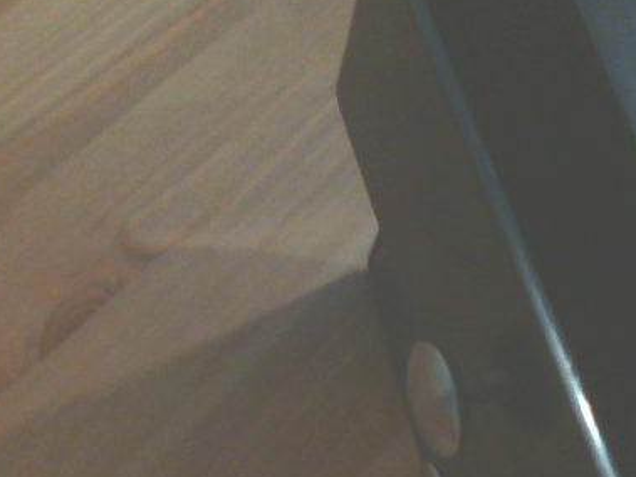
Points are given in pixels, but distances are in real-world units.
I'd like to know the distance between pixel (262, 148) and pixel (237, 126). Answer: 1.2 centimeters
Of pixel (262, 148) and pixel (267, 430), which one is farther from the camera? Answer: Pixel (262, 148)
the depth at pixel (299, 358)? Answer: 30.5 centimeters
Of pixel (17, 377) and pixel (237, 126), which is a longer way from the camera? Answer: Pixel (237, 126)
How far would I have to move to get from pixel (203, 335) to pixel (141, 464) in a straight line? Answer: 4.2 centimeters
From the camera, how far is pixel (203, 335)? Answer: 30.5 centimeters
